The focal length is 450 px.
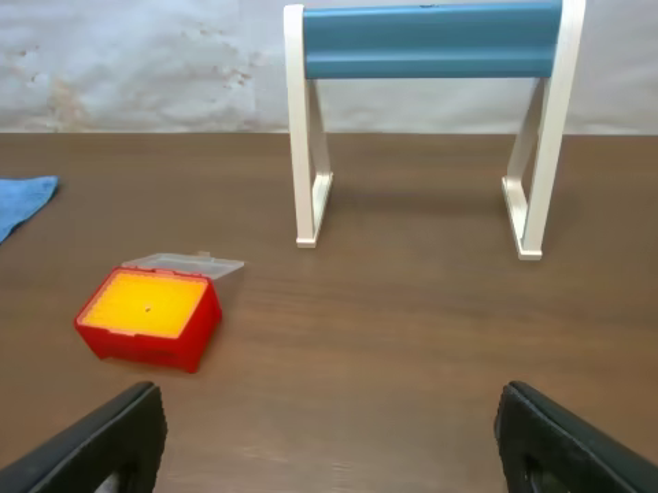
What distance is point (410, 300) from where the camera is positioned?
519mm

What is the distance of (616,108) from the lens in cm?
73.0

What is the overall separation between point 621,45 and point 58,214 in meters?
0.901

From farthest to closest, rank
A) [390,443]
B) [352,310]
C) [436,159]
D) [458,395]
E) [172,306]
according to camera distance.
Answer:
1. [436,159]
2. [352,310]
3. [172,306]
4. [458,395]
5. [390,443]

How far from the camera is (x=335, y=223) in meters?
0.633

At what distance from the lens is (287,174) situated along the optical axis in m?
0.736

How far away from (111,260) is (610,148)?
0.781 meters

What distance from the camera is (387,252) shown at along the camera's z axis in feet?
1.908

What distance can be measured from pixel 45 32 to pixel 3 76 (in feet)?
0.495

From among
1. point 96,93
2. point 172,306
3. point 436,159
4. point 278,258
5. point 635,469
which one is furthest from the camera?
point 96,93

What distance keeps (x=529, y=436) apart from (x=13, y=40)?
3.392 feet

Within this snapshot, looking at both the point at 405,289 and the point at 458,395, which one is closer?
the point at 458,395

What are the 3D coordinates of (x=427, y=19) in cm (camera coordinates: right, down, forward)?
(10.0, -23.1, 45.6)

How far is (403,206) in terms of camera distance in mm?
652

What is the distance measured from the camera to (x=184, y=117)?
2.804 ft

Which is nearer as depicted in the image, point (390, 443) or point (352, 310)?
point (390, 443)

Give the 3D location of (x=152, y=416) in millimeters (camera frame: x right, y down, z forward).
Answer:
(-37, 36, 93)

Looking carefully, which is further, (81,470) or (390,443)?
(390,443)

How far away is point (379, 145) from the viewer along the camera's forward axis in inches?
30.97

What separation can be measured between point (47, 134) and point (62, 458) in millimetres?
1038

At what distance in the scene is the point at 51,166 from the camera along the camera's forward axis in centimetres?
81.7

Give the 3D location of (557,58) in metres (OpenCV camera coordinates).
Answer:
(0.219, -0.181, 0.430)

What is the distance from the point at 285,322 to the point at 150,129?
577 mm
